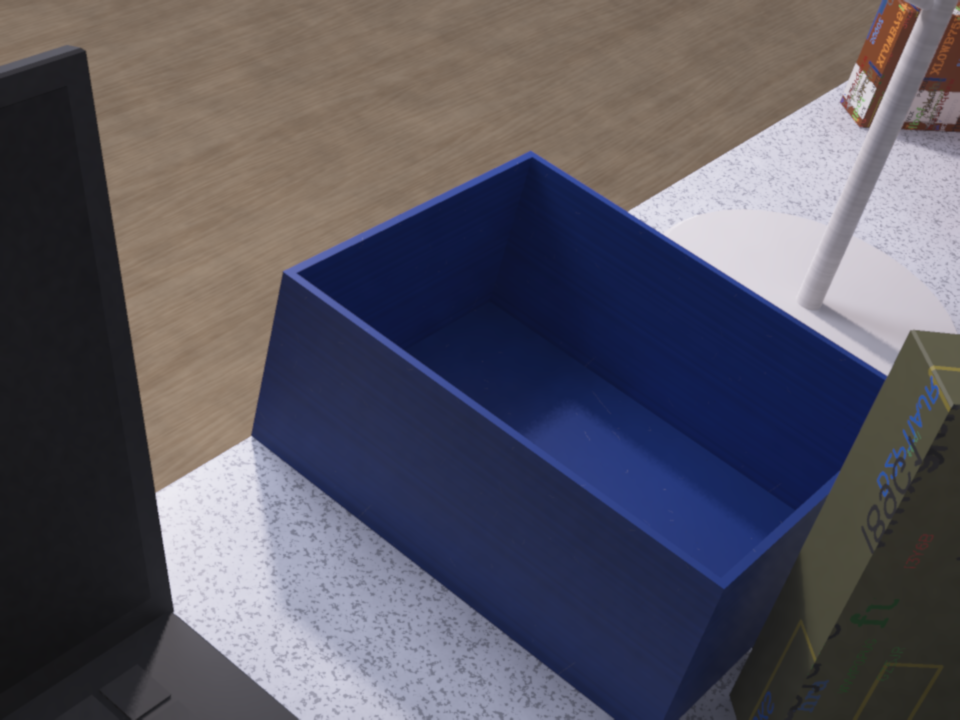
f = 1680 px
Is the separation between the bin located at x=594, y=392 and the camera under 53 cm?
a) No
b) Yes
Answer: a
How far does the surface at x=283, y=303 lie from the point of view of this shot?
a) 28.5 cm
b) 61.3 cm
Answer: b
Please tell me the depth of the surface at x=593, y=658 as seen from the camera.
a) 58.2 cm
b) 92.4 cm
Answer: a
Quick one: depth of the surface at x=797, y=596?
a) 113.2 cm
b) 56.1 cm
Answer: b
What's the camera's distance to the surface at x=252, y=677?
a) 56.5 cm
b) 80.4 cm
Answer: a
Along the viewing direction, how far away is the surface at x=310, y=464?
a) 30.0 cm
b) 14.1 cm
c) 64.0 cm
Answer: c
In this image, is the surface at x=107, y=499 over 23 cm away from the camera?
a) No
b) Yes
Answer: b
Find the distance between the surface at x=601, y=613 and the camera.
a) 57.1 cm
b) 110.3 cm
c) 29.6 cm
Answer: a
